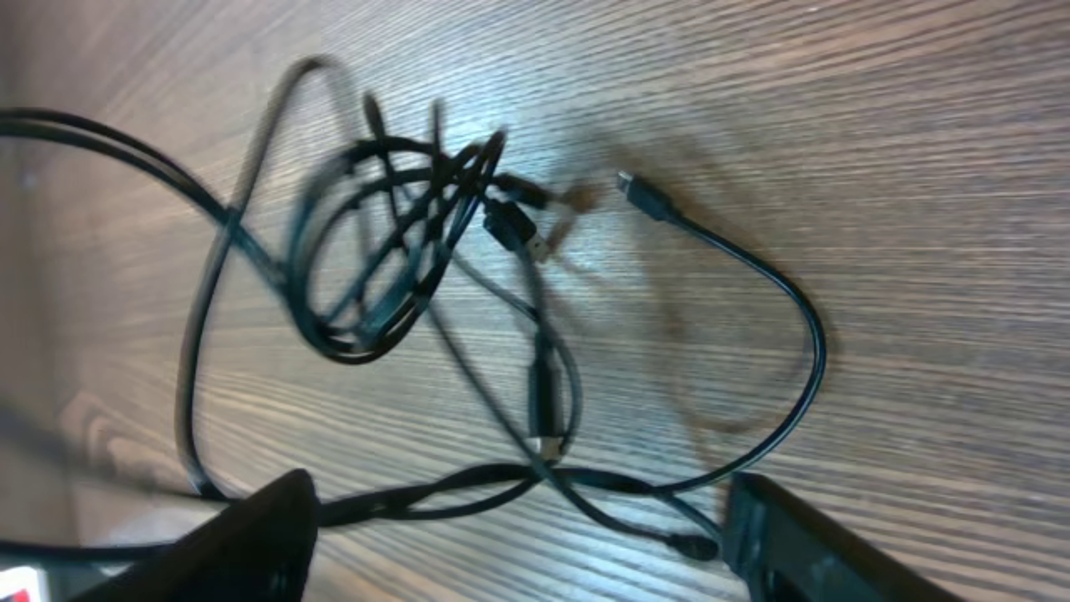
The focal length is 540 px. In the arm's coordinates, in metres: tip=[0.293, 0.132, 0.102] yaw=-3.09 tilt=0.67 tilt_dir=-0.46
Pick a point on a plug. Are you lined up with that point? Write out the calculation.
Plug: at (507, 223)
Going straight down, the gripper lands at: (719, 368)
Error right in the image ~ -0.090 m
Error up in the image ~ 0.051 m
Image right, in the arm's axes = (cos(yaw), sin(yaw)) = (cos(-3.09), sin(-3.09)) = (-0.999, -0.052)
Image up, in the arm's axes = (-sin(yaw), cos(yaw)) = (0.052, -0.999)
Move = error right * image right + error up * image up = -0.090 * (-0.999, -0.052) + 0.051 * (0.052, -0.999) = (0.093, -0.046) m
Goal = tip + move = (0.293, 0.132) + (0.093, -0.046) = (0.386, 0.086) m
Distance to move = sqrt(0.093**2 + (-0.046)**2) = 0.104 m
Lined up (within 0.02 m)? 0.104 >= 0.02, so no
